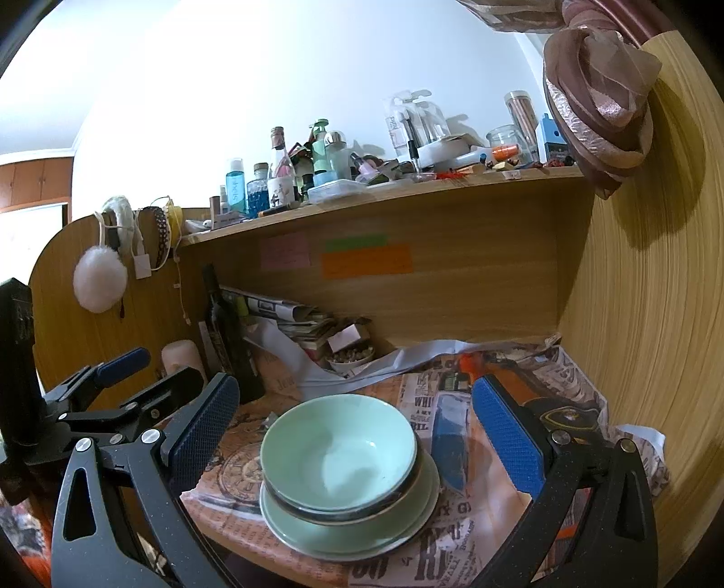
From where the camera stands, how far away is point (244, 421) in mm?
436

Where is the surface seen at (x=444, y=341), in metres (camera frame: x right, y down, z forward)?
(0.195, 0.087, 0.580)

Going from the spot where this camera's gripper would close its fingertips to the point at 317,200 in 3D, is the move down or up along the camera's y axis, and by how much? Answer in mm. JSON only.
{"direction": "up", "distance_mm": 173}

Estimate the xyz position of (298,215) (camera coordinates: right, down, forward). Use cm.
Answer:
(-8.2, -12.6, 39.0)

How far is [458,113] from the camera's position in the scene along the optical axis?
456 mm

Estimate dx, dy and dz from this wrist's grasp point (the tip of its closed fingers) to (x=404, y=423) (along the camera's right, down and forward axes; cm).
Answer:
(4.8, 8.4, 12.4)

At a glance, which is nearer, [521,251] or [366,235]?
[521,251]

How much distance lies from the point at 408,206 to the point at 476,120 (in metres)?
0.258

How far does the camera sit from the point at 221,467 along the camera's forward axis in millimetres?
312

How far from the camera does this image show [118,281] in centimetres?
34.8

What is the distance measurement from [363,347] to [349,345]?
0.033 metres

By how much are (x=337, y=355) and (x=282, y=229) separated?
292mm

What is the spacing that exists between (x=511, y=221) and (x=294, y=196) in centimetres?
41.0

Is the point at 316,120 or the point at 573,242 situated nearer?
the point at 573,242

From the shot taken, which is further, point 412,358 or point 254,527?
point 412,358

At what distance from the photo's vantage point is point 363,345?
0.597 meters

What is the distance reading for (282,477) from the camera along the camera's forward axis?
225 mm

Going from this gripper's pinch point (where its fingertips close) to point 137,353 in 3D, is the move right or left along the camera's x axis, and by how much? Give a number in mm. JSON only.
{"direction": "left", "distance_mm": 189}

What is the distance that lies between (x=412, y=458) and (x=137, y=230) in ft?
1.858

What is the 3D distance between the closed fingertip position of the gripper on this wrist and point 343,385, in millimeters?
428

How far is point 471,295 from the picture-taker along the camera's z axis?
537 mm

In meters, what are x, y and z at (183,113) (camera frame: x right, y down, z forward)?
(-0.603, -0.663, 0.677)

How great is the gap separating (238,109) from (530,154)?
742 mm

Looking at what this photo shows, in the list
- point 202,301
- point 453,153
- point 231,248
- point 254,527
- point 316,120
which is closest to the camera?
point 254,527

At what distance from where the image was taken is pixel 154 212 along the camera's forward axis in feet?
1.451

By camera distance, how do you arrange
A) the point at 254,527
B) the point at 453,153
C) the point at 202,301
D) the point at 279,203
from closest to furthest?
1. the point at 254,527
2. the point at 453,153
3. the point at 279,203
4. the point at 202,301

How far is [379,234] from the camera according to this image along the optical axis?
0.572 metres
